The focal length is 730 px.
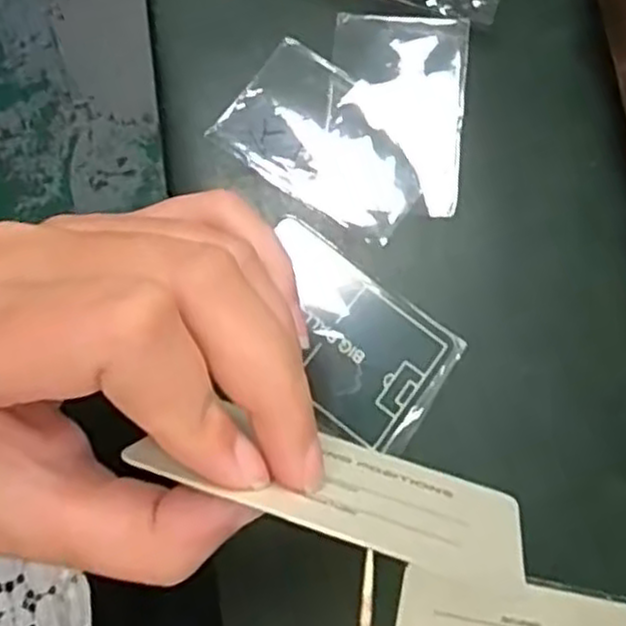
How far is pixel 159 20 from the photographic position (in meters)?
0.318

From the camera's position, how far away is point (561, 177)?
0.289 metres

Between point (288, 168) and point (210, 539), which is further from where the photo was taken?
point (288, 168)

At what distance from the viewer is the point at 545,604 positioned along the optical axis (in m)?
0.274

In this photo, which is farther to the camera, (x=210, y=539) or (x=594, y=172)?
(x=594, y=172)

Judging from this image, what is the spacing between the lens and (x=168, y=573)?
0.568 ft

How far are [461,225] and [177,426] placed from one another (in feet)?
0.585

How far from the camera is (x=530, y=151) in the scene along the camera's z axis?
0.293m

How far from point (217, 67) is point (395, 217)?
0.333 ft

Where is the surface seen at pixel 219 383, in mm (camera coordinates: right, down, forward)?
(-18, 13, 155)

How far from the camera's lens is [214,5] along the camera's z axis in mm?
313

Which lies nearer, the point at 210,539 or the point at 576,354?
the point at 210,539

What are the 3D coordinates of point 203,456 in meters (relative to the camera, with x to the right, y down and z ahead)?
(-0.021, 0.027, 0.154)

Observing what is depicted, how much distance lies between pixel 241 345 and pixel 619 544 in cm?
18.7

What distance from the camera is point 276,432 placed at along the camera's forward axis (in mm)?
160

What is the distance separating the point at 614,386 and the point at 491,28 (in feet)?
0.515

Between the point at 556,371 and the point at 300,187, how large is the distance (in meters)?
0.125

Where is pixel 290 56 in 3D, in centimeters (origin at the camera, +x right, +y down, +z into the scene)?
(-1.0, -11.1, 30.5)

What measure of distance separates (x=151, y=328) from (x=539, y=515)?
0.194m

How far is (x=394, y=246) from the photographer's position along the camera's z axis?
297mm

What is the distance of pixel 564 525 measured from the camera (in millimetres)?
278
